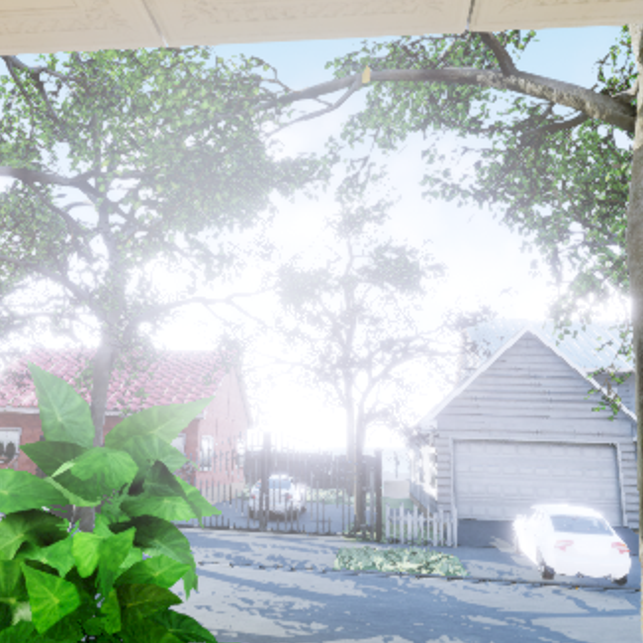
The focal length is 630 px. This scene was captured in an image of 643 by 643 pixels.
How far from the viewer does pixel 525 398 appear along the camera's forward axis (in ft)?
68.9

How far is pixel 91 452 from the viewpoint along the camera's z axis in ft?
7.36

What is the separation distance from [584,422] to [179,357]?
18.1 metres

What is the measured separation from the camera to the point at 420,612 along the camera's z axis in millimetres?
11047

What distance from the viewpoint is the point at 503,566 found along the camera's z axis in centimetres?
1581

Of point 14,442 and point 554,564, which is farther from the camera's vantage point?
point 14,442

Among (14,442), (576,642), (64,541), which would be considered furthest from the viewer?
(14,442)

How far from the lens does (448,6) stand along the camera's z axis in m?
1.90

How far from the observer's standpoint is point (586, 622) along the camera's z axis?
1095 centimetres

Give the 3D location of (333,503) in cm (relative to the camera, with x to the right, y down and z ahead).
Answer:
(46, 876, 3158)

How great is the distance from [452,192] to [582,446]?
34.3 feet

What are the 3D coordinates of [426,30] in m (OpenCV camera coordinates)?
(0.33, -0.94, 2.01)

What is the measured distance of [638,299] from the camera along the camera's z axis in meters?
6.58

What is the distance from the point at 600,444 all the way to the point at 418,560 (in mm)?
8338

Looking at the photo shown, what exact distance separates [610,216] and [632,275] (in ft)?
44.0

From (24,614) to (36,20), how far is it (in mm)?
1826

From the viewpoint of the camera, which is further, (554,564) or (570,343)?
(570,343)

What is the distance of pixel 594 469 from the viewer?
2053cm

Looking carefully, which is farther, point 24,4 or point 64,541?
point 64,541

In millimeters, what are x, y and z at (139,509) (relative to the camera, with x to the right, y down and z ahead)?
(-857, 864, 2966)

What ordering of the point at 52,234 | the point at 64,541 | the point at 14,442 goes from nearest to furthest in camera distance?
the point at 64,541 → the point at 52,234 → the point at 14,442

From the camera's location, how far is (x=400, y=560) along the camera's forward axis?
15650 millimetres

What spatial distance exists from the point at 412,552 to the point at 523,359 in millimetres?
7756
